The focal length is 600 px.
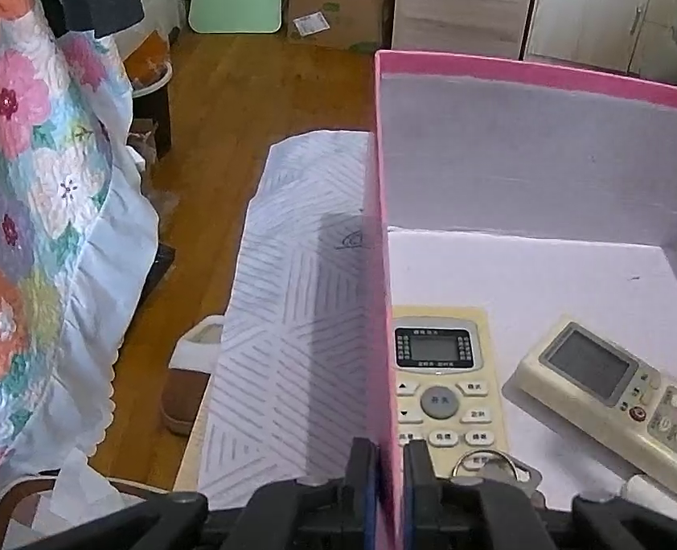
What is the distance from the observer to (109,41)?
0.987 m

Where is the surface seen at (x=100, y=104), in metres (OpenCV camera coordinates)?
(-0.446, -0.323, 1.034)

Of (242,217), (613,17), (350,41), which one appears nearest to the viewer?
(242,217)

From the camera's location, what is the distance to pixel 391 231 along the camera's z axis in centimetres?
33.4

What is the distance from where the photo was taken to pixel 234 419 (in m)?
0.248

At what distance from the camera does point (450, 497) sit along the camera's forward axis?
0.096 m

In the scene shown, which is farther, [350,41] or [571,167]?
[350,41]

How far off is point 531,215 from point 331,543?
0.272 m

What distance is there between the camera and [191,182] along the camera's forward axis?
1558 mm

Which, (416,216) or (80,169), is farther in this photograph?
(80,169)

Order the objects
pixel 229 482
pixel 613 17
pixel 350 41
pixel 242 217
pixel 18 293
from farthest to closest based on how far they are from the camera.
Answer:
pixel 350 41
pixel 613 17
pixel 242 217
pixel 18 293
pixel 229 482

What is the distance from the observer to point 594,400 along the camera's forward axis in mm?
234

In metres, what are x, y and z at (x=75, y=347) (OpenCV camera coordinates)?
(-0.461, 0.120, 0.973)

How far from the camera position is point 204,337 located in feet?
3.845

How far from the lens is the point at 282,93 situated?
1.889m

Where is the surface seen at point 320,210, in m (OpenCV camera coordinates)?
(-0.011, -0.038, 0.347)

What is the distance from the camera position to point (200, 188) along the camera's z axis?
1545 millimetres

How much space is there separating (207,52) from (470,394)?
7.067 feet

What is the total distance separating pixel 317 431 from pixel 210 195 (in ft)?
4.401

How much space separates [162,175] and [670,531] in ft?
5.359

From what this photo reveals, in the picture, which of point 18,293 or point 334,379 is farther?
point 18,293

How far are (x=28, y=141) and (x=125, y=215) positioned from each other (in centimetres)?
25.3

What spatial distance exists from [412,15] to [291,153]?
1706mm
